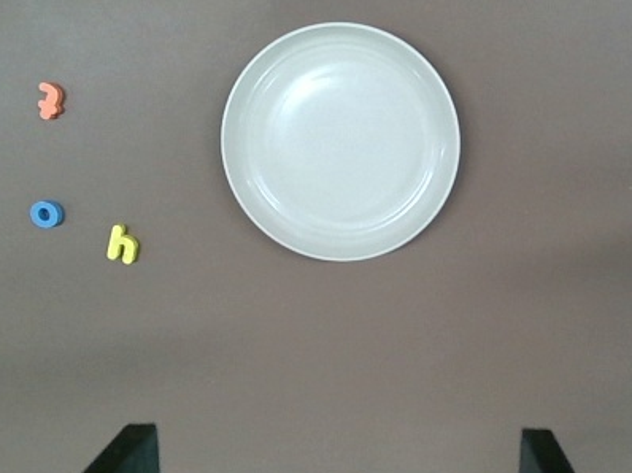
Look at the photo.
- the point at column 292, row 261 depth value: 567 mm
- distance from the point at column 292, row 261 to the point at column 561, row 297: 247 mm
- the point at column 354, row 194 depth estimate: 537 mm
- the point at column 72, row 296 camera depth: 605 mm
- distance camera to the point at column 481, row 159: 519 mm
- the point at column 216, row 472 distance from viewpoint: 638 mm
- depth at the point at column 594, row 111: 495 mm
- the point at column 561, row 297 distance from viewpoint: 540 mm
